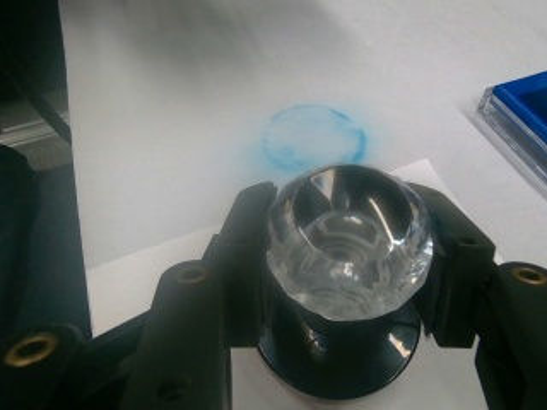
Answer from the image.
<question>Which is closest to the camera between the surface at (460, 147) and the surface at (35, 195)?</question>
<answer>surface at (460, 147)</answer>
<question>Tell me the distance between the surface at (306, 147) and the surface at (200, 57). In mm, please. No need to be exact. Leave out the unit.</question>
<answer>91</answer>
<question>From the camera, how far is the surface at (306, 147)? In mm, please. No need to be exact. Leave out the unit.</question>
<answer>171</answer>
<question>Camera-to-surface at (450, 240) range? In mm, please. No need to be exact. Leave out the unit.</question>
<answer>74</answer>
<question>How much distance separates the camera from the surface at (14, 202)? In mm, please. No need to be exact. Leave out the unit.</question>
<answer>200</answer>
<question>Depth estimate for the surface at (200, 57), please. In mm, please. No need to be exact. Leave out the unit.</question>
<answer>214</answer>
